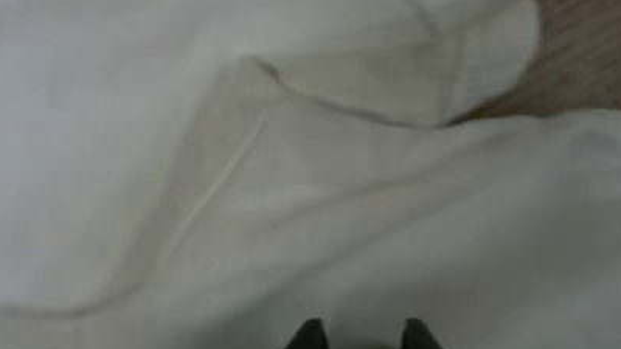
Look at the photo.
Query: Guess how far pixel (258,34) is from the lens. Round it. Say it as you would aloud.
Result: Eleven centimetres
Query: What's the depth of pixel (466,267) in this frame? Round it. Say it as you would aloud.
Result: Eleven centimetres
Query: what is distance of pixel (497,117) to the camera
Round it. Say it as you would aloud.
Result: Twelve centimetres
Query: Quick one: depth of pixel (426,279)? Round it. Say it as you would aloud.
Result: Eleven centimetres
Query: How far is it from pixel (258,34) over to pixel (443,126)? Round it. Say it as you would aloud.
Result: Five centimetres
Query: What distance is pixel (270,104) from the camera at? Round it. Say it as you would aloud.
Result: Eleven centimetres
